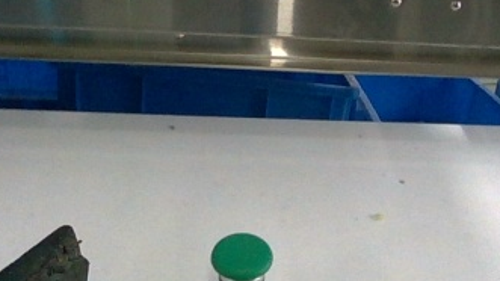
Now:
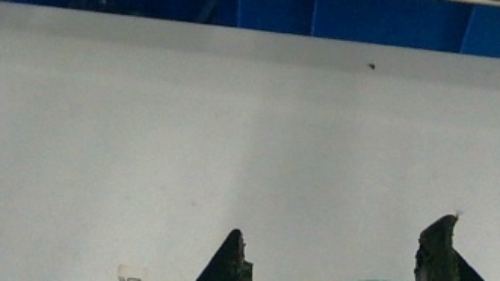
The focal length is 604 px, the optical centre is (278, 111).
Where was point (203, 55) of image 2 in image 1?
[42, 128]
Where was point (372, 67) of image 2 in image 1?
[172, 127]
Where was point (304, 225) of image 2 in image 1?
[119, 220]
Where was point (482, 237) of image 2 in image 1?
[247, 214]
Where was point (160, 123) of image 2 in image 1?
[7, 170]
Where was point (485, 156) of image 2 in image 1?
[250, 171]
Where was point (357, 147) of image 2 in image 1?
[159, 173]
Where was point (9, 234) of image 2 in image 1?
out of view
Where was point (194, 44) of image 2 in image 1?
[34, 123]
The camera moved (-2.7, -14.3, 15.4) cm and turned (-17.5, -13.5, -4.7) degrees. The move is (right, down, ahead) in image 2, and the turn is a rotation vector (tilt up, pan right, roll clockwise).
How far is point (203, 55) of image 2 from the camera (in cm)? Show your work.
In image 1: (42, 128)
Lens distortion: small
Without the rotation = (42, 128) rotated by (17.5, 13.5, 4.7) degrees = (196, -70)
Disparity in y = -70 - 55 = -125 px
Pixels from centre = -70 - 111 = -181 px
Depth = (focal length * move down - pixels from centre * move ahead) / disparity = (604 * (-14.3) - (-181) * 15.4) / (-125) = (-8637.2 - (-2787.4)) / (-125) = -5849.8 / (-125) = 46.8 cm
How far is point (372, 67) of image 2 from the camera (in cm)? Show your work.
In image 1: (172, 127)
Lens distortion: small
Without the rotation = (172, 127) rotated by (17.5, 13.5, 4.7) degrees = (322, -65)
Disparity in y = -65 - 67 = -132 px
Pixels from centre = -65 - 111 = -176 px
Depth = (focal length * move down - pixels from centre * move ahead) / disparity = (604 * (-14.3) - (-176) * 15.4) / (-132) = (-8637.2 - (-2710.4)) / (-132) = -5926.8 / (-132) = 44.9 cm
